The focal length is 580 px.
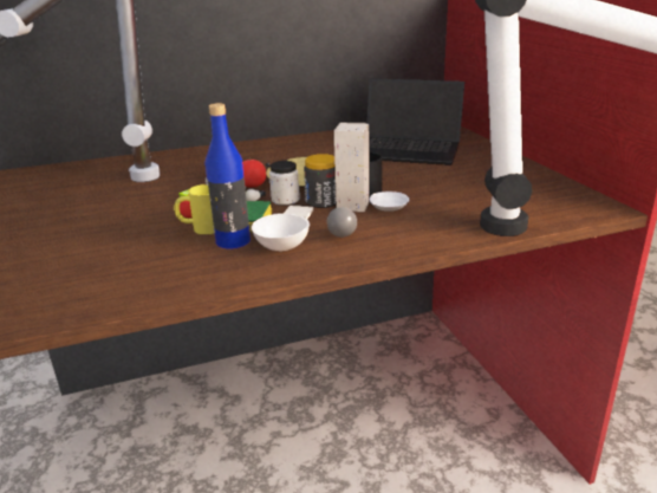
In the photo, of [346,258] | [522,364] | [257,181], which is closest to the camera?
[346,258]

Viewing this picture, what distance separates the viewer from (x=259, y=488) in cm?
176.0

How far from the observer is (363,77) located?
2.016 meters

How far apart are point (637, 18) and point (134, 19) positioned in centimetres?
116.0

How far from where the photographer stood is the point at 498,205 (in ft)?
4.108

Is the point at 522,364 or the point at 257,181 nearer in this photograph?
the point at 257,181

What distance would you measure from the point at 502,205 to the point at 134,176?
1015 millimetres

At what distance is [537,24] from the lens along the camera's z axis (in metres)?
1.576

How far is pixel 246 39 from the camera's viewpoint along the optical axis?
1.842 metres

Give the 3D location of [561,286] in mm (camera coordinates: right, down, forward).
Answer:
(685, 118, 1675)

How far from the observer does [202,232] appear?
1320mm

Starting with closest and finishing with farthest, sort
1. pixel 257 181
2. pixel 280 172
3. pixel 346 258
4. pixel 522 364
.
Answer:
pixel 346 258
pixel 280 172
pixel 257 181
pixel 522 364

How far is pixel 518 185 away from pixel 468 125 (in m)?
0.862

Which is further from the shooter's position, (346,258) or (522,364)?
(522,364)

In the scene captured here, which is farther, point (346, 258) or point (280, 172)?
point (280, 172)

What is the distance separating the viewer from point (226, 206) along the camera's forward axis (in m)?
1.207

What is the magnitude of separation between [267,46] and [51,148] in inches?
29.36

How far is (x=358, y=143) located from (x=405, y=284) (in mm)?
1235

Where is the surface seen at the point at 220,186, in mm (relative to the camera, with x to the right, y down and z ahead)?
(-221, -124, 1187)

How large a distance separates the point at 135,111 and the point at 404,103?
2.747ft

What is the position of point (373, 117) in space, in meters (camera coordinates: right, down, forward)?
(0.152, -0.430, 1.916)

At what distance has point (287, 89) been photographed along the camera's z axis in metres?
1.951

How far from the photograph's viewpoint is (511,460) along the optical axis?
5.942 ft
